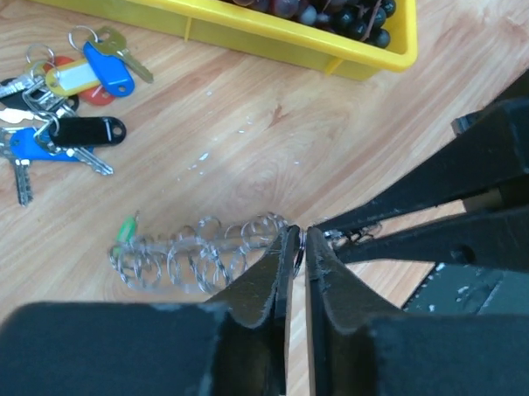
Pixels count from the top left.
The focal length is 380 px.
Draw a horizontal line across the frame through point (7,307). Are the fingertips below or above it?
Above
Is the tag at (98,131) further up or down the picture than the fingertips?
Up
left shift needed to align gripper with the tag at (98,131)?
Yes
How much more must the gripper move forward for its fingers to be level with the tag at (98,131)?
Approximately 4.7 inches
